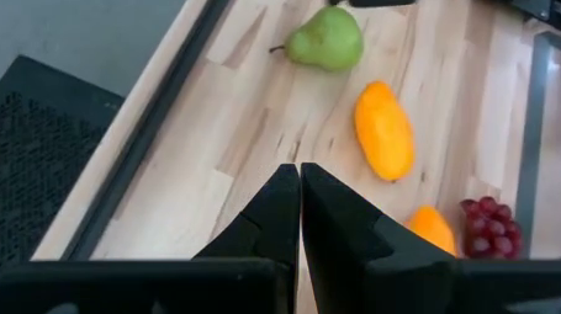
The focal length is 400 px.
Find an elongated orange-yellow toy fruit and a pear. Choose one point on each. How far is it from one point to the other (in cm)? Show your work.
Elongated orange-yellow toy fruit: at (385, 133), depth ≈ 43.3 cm
Pear: at (324, 44), depth ≈ 45.0 cm
Difference in the image plane ≈ 11.7 cm
Depth difference = 45.0 − 43.3 = 1.7 cm
Distance = √(difference in the image plane² + depth difference²) = √(11.7² + 1.7²) = 11.8 cm
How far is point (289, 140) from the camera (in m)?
0.453
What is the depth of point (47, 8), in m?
1.341
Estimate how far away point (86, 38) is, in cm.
132.6
